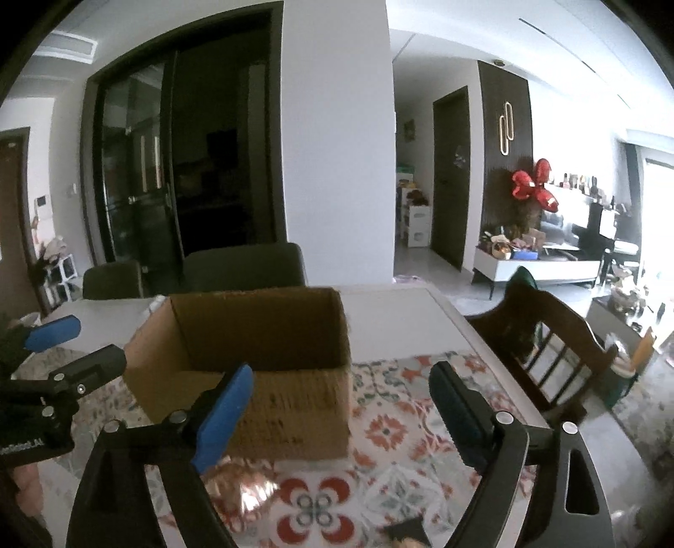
Prompt: How far is the surface at (324, 492) from where the picture was taken? A rough figure will do. Tell me briefly.
Response: Depth: 213 mm.

Prompt: the open cardboard box at (252, 358) vs the shiny copper-coloured wrapper at (244, 489), which is further away
Answer in a sentence.
Response: The open cardboard box is further away.

Prompt: what's the real distance the shiny copper-coloured wrapper at (244, 489) to the open cardboard box at (252, 358)
A rough figure will do. Tell me briefly.
Response: About 193 mm apart.

Prompt: The surface at (277, 366) and the surface at (508, 124): which of them is farther from the lens? Answer in a sentence.
Response: That would be the surface at (508, 124).

Prompt: In terms of depth, which comes first from the camera: the surface at (367, 208) or the surface at (522, 262)? Answer in a sentence.
Response: That would be the surface at (367, 208).

Prompt: From the camera, how far is the surface at (543, 208)? A rough figure will do. Answer in a sentence.
Response: The surface at (543, 208) sits about 1817 mm away.

Prompt: What distance separates the surface at (257, 340) from the camera? A rough figure will do. Answer in a sentence.
Response: I'd estimate 333 mm.

